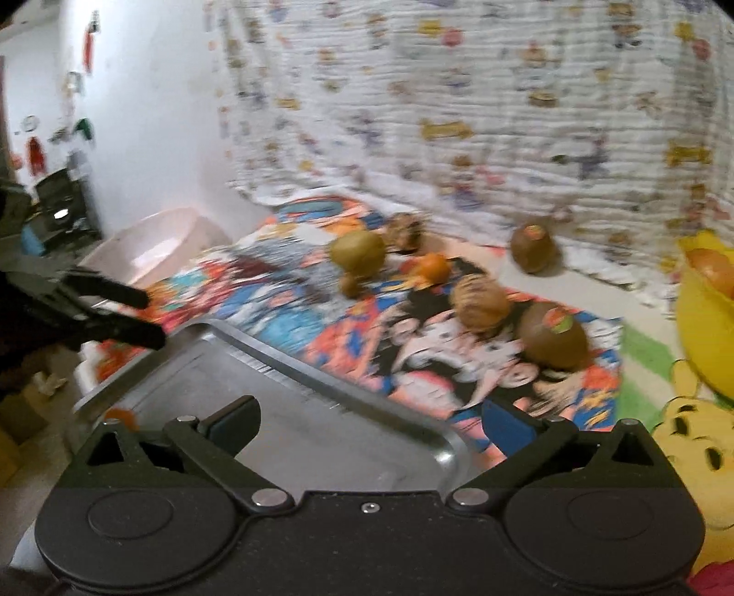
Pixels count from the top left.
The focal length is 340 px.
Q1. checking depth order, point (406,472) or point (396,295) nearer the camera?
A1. Of point (396,295) and point (406,472), the one nearer the lens is point (406,472).

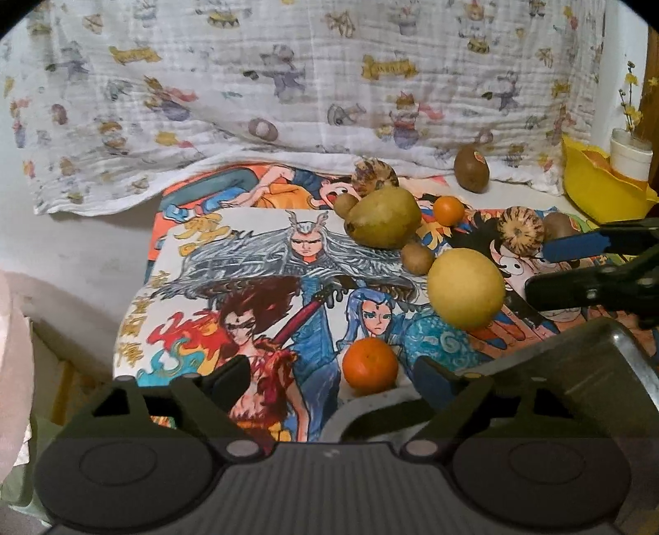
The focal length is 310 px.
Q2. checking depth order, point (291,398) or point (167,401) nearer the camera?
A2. Of point (167,401) and point (291,398), the one nearer the lens is point (167,401).

